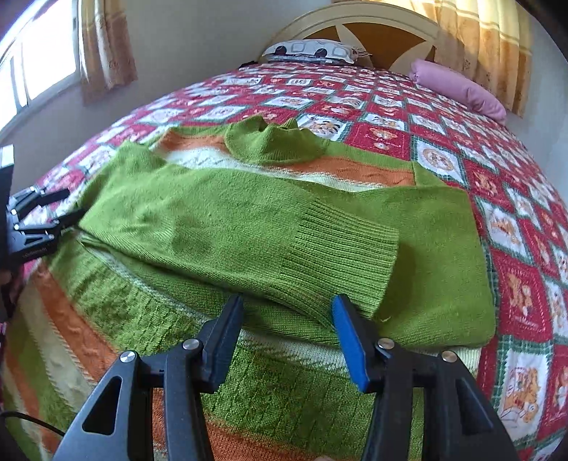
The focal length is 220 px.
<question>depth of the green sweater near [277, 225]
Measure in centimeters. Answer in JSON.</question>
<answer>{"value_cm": 14.1}</answer>
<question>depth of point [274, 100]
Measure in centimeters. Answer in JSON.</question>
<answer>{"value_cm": 39.8}</answer>
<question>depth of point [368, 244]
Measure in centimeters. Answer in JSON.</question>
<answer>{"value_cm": 12.3}</answer>
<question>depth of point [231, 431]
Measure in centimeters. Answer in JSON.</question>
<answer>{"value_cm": 7.0}</answer>
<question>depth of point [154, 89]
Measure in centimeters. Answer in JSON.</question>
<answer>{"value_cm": 119.6}</answer>
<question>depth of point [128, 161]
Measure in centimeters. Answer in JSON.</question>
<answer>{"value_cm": 23.8}</answer>
